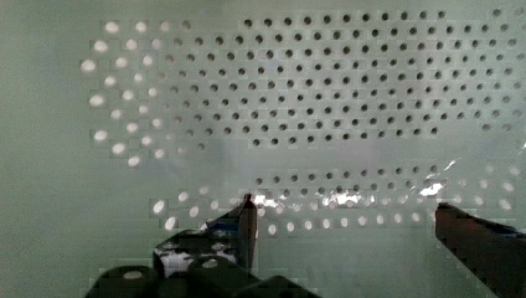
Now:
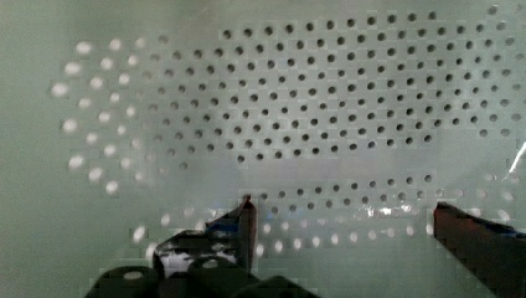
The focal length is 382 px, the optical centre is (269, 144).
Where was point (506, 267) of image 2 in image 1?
on the gripper
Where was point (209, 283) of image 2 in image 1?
on the gripper
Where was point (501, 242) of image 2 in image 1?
on the gripper
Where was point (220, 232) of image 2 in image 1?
on the gripper
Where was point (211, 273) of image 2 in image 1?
on the gripper
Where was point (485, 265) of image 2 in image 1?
on the gripper
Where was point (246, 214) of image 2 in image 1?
on the gripper
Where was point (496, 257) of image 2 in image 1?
on the gripper
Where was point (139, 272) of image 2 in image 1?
on the gripper
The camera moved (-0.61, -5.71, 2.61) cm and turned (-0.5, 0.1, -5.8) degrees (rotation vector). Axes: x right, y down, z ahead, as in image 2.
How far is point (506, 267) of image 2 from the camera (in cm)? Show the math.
Match in image 1: it moves with the camera, so can't triangulate
Depth: about 12.2 cm
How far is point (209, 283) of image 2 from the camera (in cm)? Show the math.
Match in image 1: it moves with the camera, so can't triangulate
Depth: about 9.5 cm
